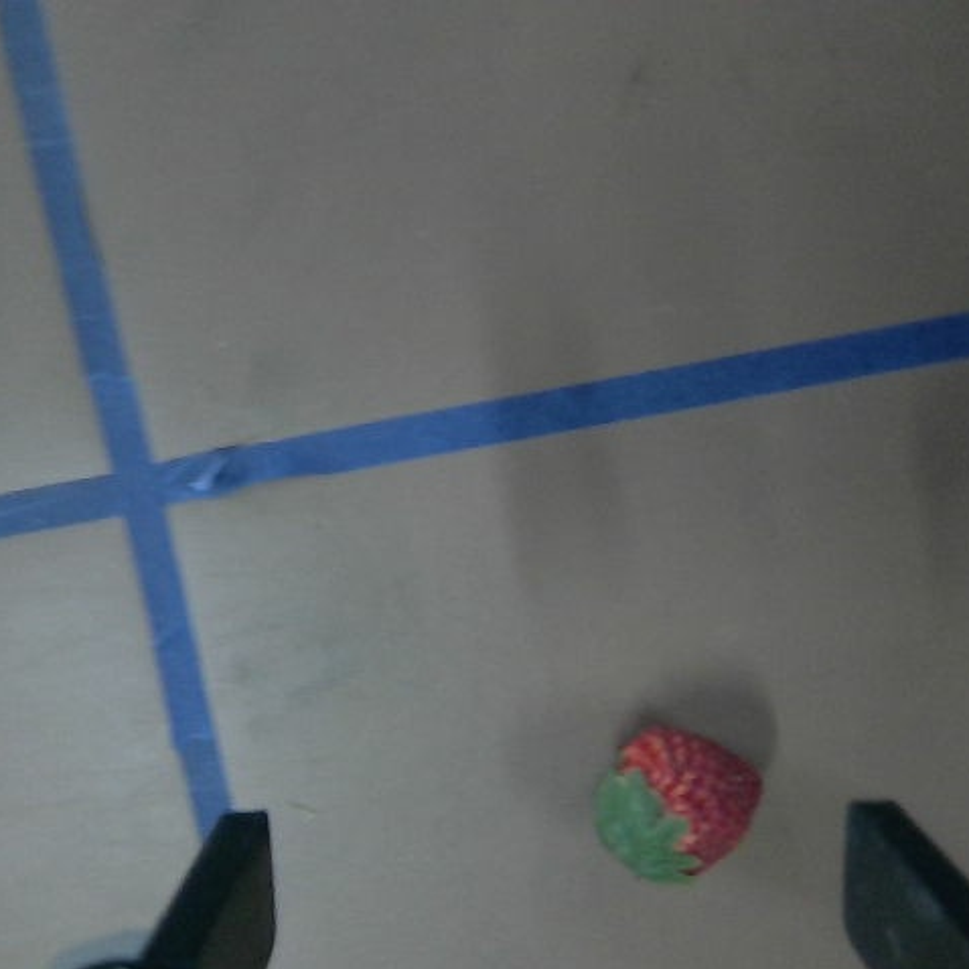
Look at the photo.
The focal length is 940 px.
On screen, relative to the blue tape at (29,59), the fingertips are lower.
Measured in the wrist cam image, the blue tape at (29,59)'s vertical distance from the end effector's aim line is 143 millimetres up.
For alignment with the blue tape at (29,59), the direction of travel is left.
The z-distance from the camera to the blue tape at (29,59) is 195 millimetres.
